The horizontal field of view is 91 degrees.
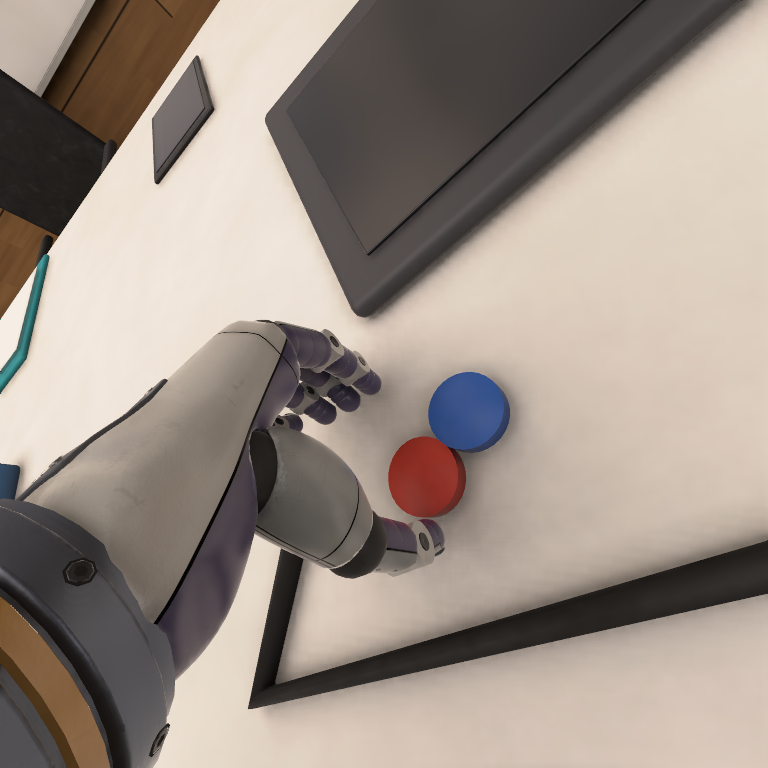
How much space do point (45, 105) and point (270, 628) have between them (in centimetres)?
193.2

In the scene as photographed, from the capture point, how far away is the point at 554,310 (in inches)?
7.41

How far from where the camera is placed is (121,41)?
1.570 metres

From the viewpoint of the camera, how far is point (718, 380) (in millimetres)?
144

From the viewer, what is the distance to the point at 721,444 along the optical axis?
0.453ft

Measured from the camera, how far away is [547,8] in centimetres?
22.4

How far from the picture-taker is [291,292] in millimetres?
322

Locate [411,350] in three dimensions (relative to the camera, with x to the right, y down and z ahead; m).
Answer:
(0.017, -0.021, 0.231)

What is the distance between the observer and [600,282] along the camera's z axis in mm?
180

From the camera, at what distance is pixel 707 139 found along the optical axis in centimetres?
17.2

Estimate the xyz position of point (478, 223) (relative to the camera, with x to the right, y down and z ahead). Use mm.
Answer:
(56, -96, 225)

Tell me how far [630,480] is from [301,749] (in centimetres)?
21.0

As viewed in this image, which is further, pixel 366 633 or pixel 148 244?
pixel 148 244

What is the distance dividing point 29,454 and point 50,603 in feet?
2.466

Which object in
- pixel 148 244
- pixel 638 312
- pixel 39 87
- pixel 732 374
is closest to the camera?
pixel 732 374

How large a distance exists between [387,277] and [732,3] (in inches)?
8.09

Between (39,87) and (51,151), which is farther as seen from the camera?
(39,87)

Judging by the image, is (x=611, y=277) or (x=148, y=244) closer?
(x=611, y=277)

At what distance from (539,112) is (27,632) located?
27.5 centimetres

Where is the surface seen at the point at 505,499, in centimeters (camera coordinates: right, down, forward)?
(5.6, 5.3, 17.4)

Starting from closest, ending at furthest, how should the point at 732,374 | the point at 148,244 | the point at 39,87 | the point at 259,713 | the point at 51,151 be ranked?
the point at 732,374, the point at 259,713, the point at 148,244, the point at 51,151, the point at 39,87

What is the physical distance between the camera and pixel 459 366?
0.209 metres

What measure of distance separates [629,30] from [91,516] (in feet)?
0.969
